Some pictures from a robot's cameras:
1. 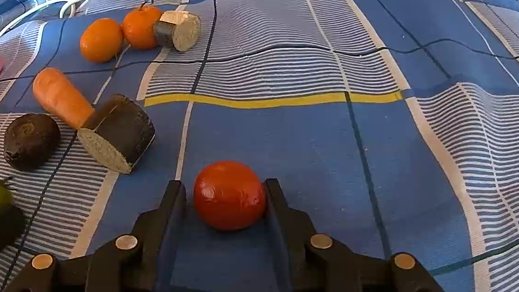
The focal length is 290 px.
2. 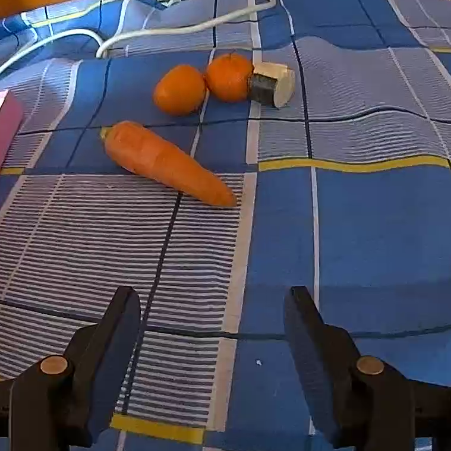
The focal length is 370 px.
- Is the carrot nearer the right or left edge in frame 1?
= left
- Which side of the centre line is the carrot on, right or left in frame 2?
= left
